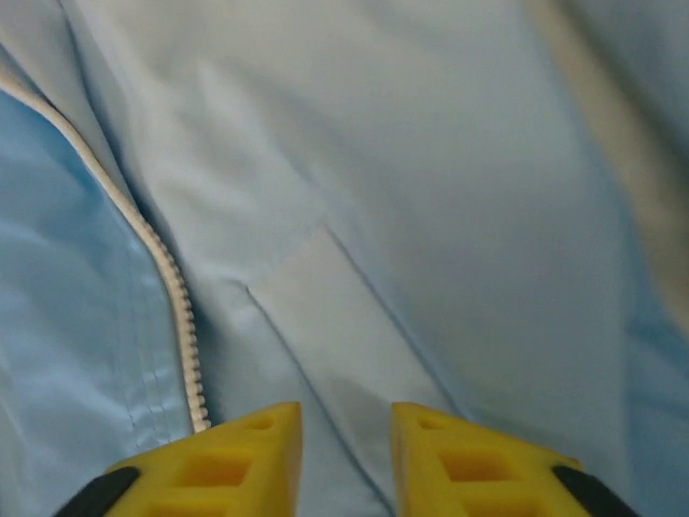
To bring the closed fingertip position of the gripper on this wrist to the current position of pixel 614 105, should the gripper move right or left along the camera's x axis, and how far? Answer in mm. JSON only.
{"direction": "right", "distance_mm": 59}

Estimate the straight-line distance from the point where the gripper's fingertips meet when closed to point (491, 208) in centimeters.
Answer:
6.0

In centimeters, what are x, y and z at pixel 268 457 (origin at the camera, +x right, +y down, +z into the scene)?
(-1.2, 3.1, 6.7)

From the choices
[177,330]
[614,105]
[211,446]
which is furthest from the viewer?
[177,330]

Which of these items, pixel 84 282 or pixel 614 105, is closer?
pixel 614 105

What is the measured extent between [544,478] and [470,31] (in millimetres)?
96

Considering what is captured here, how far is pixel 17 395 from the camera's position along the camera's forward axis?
128mm

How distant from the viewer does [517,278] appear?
101 millimetres

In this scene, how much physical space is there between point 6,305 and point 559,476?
154 millimetres

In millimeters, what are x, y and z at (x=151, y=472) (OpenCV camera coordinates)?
(-29, 31, 63)

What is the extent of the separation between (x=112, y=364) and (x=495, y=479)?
4.29 inches

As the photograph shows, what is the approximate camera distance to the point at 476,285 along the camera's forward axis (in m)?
0.103

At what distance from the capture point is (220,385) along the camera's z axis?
12.2cm

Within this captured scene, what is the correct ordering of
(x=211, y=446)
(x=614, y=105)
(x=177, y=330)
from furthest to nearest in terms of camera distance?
(x=177, y=330) > (x=614, y=105) > (x=211, y=446)

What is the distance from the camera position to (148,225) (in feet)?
0.400

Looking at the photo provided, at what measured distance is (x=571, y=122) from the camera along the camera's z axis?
0.322ft

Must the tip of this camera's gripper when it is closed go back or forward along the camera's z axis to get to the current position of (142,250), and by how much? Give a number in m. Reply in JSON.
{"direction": "forward", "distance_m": 0.031}

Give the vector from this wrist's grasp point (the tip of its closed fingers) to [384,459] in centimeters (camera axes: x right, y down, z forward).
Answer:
(1.0, 1.4, 1.3)

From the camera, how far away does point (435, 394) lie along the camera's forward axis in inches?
4.12

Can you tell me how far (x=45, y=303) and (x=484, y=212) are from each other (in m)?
0.132

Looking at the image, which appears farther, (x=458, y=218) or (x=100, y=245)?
(x=100, y=245)

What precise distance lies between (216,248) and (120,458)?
6.7 cm

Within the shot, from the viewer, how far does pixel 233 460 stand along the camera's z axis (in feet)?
0.233

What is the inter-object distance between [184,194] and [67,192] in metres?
0.045

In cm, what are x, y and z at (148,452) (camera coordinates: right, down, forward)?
(-3.2, 3.1, 6.9)

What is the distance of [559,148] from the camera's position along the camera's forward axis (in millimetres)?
99
